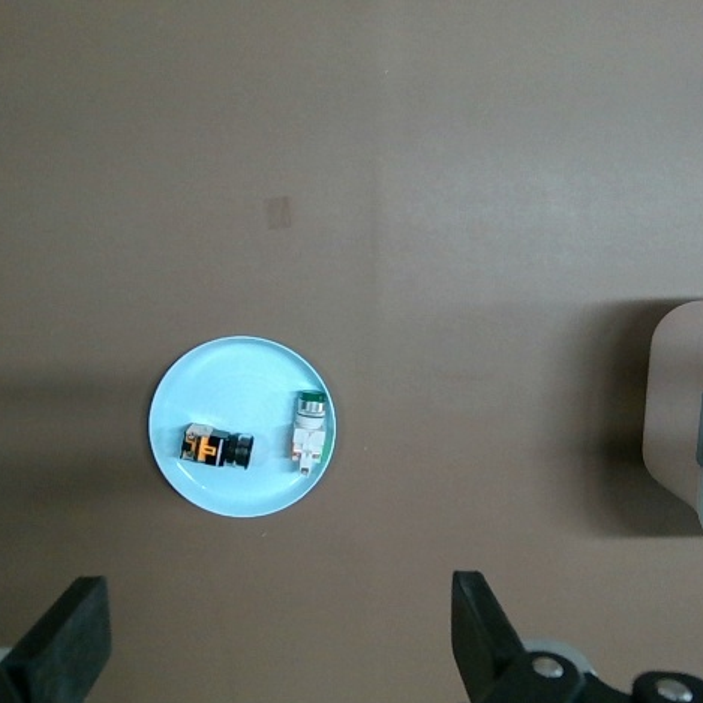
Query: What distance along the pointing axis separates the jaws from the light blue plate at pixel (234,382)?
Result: 0.426 m
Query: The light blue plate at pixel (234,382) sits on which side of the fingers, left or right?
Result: left
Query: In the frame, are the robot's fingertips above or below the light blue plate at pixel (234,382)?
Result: below
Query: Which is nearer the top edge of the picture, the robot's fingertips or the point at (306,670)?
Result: the robot's fingertips
